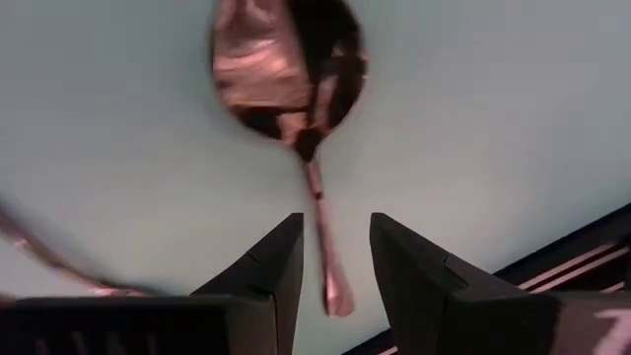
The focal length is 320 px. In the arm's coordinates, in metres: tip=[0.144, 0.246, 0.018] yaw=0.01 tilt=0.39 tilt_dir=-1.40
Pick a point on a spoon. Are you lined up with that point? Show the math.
Spoon: pixel (288, 58)
Where the gripper would land: (338, 189)
Error right in the image ≈ -0.016 m
Error up in the image ≈ 0.053 m
Image right, in the arm's axes = (cos(yaw), sin(yaw)) = (cos(0.01), sin(0.01)) = (1.000, 0.010)
Image up, in the arm's axes = (-sin(yaw), cos(yaw)) = (-0.010, 1.000)
Move = error right × image right + error up × image up = -0.016 × (1.000, 0.010) + 0.053 × (-0.010, 1.000) = (-0.017, 0.053) m
Goal = tip + move = (0.144, 0.246) + (-0.017, 0.053) = (0.127, 0.299) m
Distance to move = √((-0.017)² + 0.053²) = 0.056 m
Lined up (within 0.02 m)? 0.056 ≥ 0.02, so no
